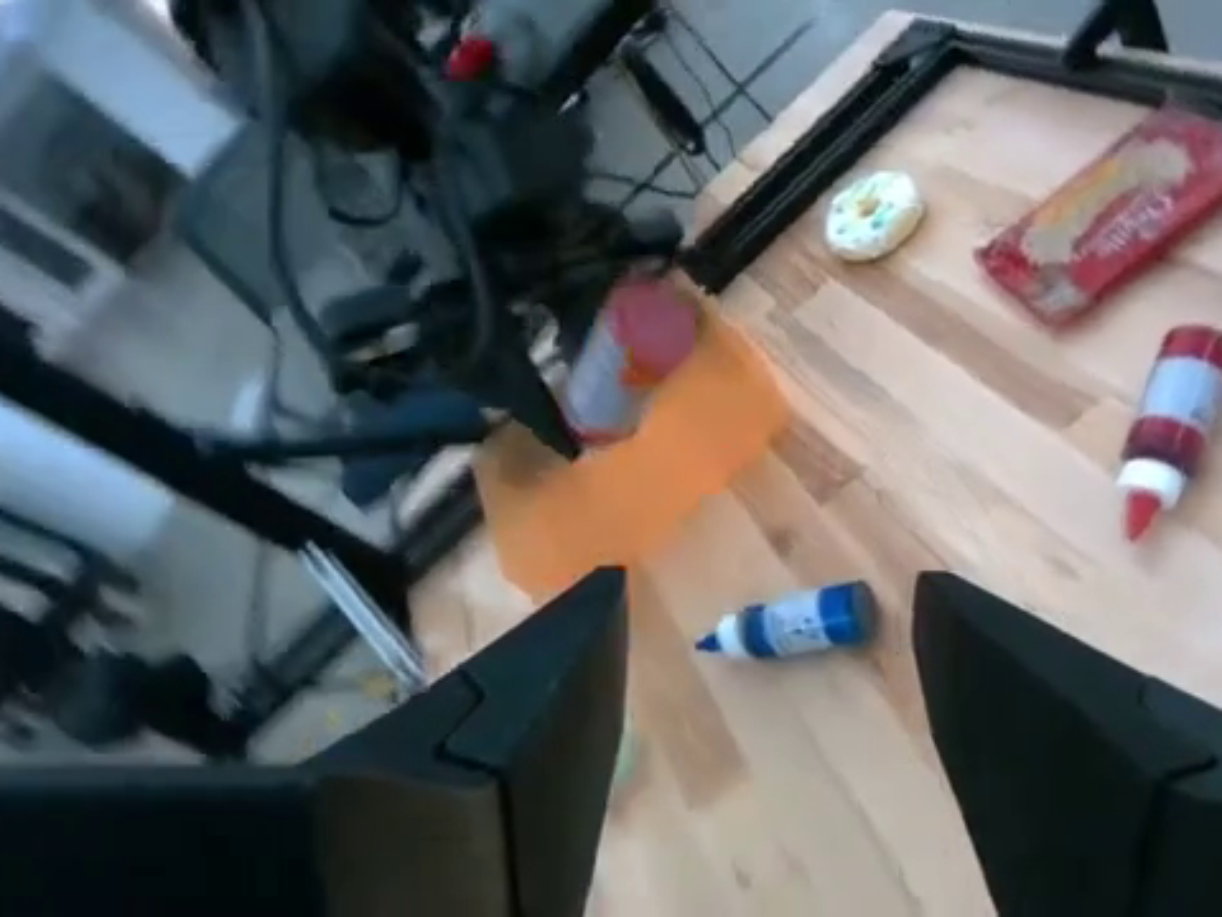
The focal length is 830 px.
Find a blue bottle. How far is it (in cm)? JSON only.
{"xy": [823, 620], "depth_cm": 47.4}
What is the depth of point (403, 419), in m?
0.86
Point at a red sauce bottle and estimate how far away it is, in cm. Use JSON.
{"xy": [1185, 390], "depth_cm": 41.4}
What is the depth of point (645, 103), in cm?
157.2
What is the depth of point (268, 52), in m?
0.32
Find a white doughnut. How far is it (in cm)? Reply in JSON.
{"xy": [879, 207], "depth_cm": 66.6}
